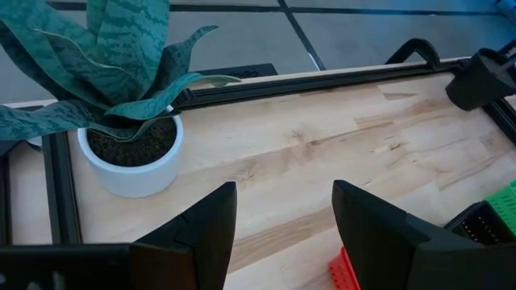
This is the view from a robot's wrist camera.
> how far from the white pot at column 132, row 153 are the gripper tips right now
~20.3 cm
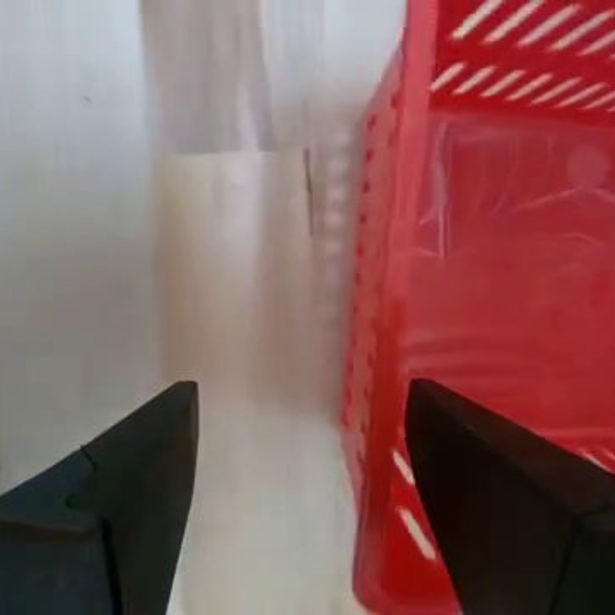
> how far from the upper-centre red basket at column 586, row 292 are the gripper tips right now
~10.5 cm
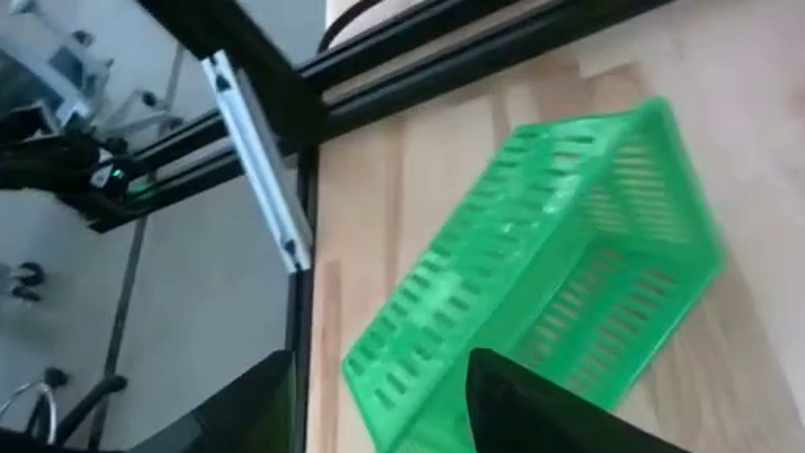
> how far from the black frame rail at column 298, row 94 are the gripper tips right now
~29.7 cm
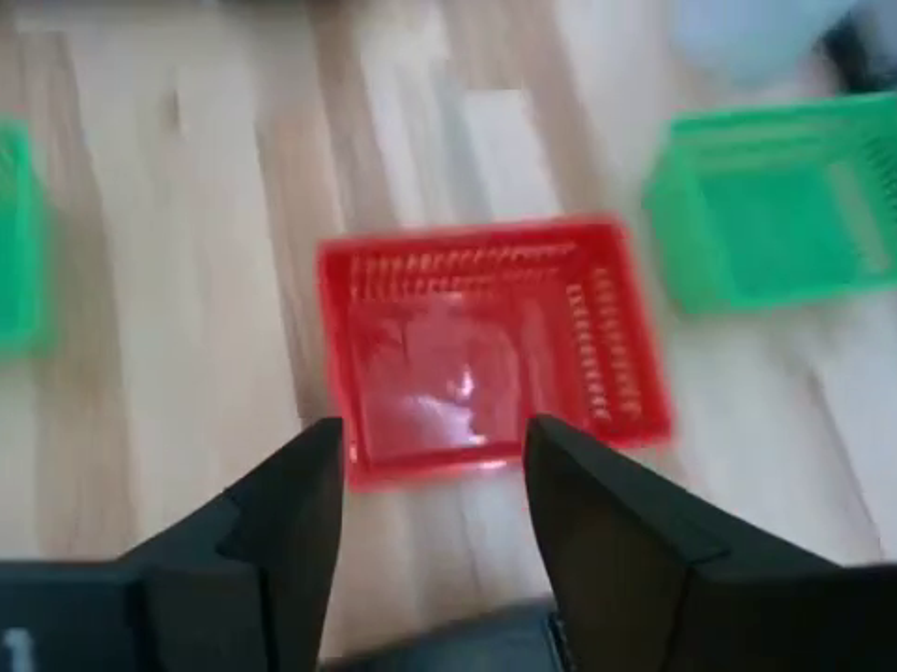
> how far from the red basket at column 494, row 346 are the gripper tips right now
~24.7 cm
